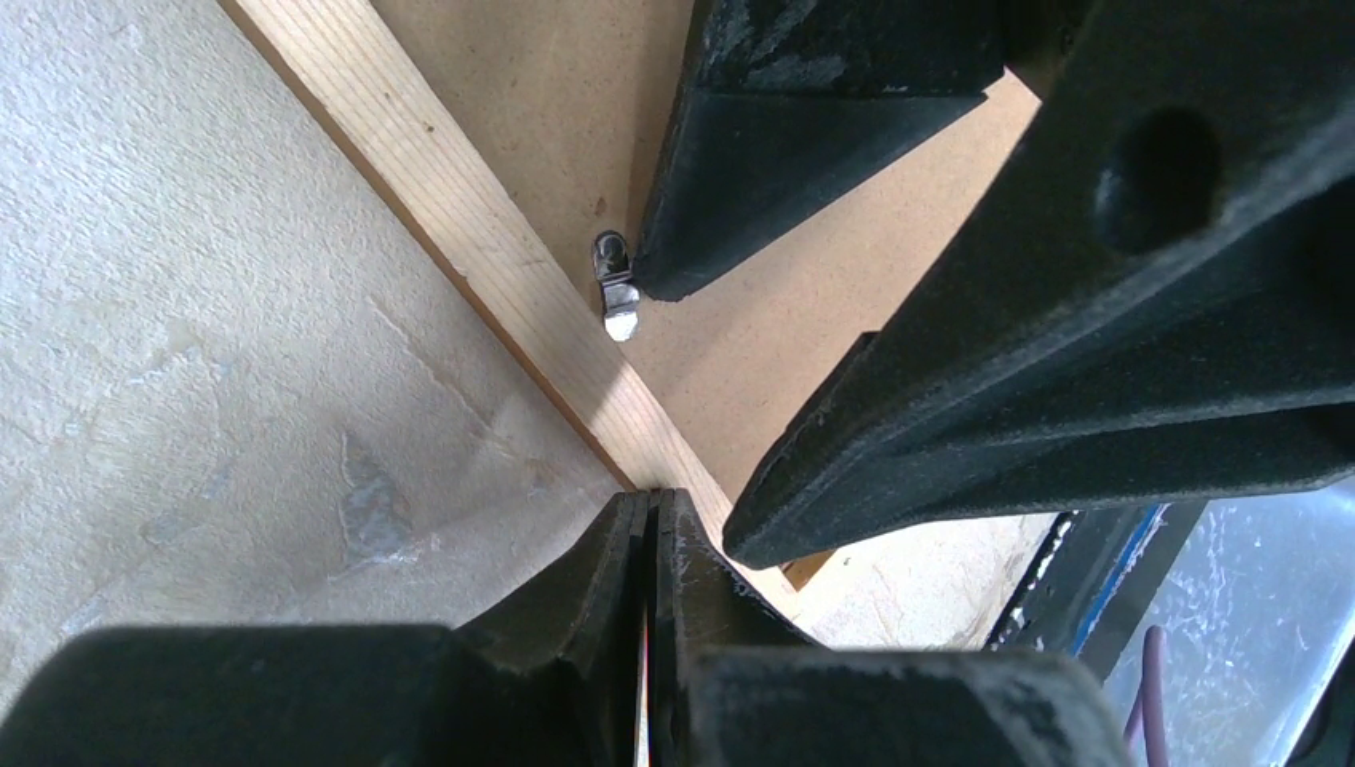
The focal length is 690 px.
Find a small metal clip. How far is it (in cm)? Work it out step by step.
Position in the image: (609, 246)
Endpoints: (608, 230), (627, 339)
Span in pixels = √((627 − 608)² + (339 − 230)²) = 111 px
Real span ≈ 2.3 cm
Distance = focal length × real span ÷ span in pixels = 690 × 2.3 ÷ 111 = 14.3 cm
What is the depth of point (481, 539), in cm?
15.1
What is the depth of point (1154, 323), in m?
0.07
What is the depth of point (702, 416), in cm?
16.2
